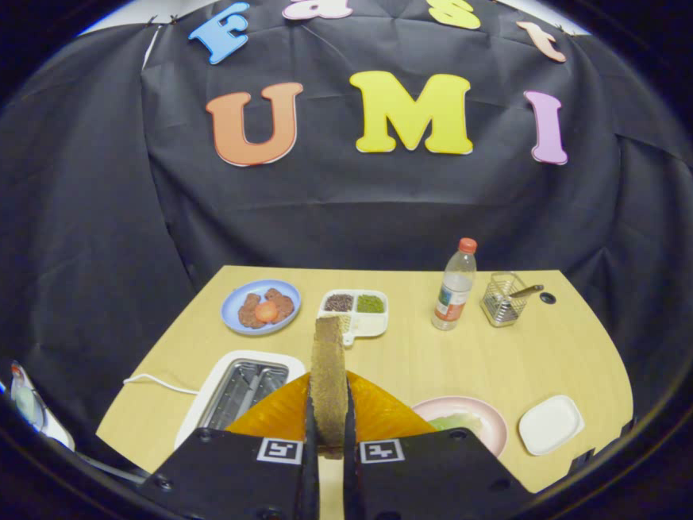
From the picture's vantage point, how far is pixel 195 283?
0.921m

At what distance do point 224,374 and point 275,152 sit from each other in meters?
0.713

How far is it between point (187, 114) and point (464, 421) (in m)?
1.177

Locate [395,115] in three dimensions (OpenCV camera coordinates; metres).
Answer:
(0.151, -0.496, 0.640)

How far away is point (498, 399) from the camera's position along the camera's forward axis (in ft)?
1.095

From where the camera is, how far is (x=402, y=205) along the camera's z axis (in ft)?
2.558

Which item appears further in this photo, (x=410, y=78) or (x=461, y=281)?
(x=410, y=78)

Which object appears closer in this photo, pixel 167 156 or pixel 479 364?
pixel 479 364

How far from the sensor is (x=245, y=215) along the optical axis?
812mm

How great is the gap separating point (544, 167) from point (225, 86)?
44.53 inches

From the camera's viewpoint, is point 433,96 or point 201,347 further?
point 433,96

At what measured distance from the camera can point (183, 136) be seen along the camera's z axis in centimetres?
63.9

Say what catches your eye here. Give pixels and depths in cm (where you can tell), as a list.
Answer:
- worktop (444, 364): 44.0 cm
- blue plate (260, 306): 58.6 cm
- white dish (550, 425)
- bottle (454, 286): 46.7 cm
- pink plate (487, 420): 29.0 cm
- toaster (240, 390): 27.1 cm

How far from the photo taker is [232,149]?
2.278 feet

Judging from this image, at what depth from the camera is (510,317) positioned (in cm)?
49.1

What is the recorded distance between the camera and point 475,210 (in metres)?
0.765

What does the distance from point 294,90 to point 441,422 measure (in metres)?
0.989

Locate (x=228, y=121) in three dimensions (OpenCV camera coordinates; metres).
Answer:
(-0.378, -0.513, 0.642)
